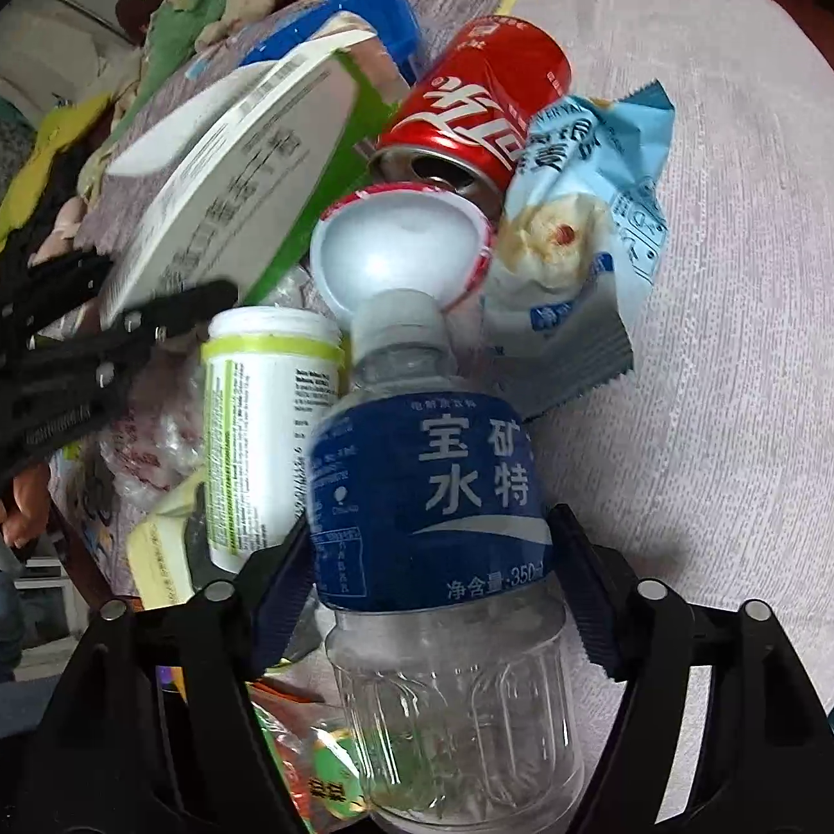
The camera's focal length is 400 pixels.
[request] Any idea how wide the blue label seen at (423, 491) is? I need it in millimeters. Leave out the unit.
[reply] 57
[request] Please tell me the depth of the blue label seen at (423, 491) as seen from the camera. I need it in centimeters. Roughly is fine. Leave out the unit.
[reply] 8
